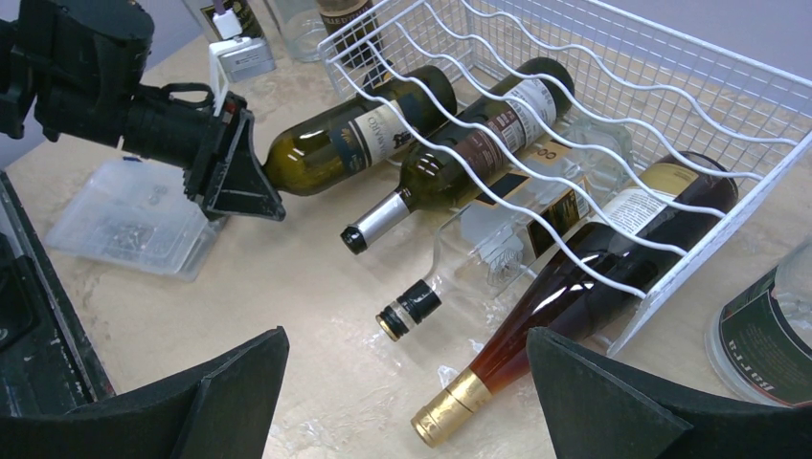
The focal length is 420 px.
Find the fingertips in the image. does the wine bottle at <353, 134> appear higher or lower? higher
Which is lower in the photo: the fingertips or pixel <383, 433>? pixel <383, 433>
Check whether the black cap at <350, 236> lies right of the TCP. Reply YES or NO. NO
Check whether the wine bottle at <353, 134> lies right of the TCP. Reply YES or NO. NO
